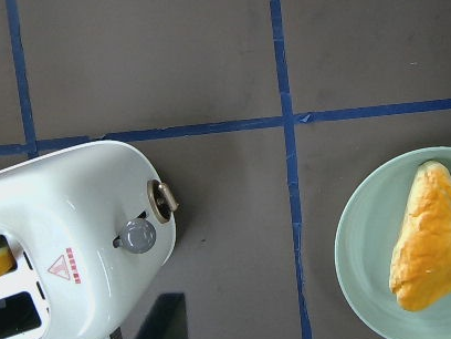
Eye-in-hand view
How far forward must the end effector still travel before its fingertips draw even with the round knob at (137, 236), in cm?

18.8

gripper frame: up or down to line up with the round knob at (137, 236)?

down

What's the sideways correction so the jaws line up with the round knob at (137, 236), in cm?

12.4 left

